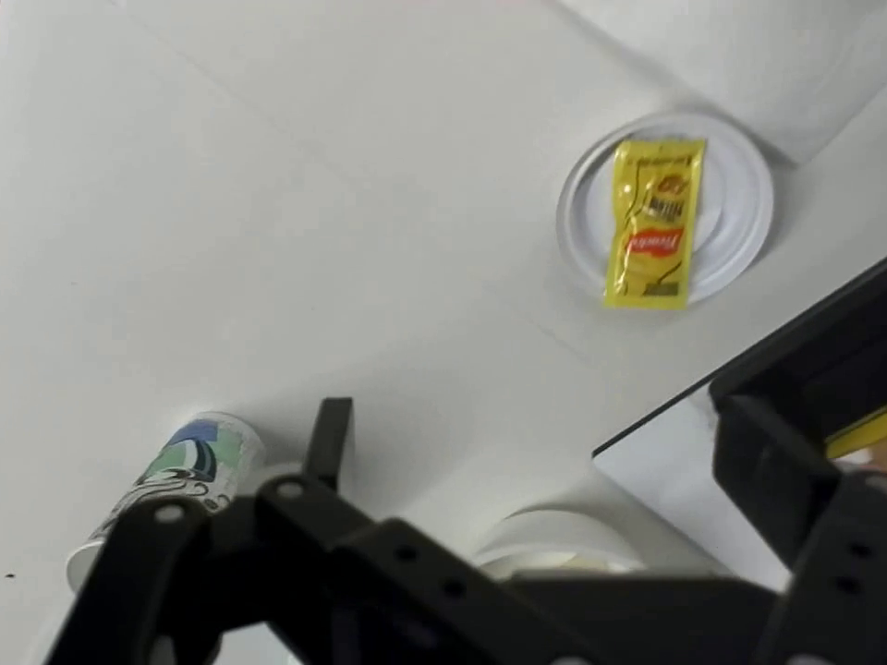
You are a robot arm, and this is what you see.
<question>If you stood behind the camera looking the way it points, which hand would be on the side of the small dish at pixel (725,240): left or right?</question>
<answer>Right.</answer>
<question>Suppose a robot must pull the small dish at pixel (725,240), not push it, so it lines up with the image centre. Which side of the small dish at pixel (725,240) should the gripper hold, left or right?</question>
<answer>Left.</answer>
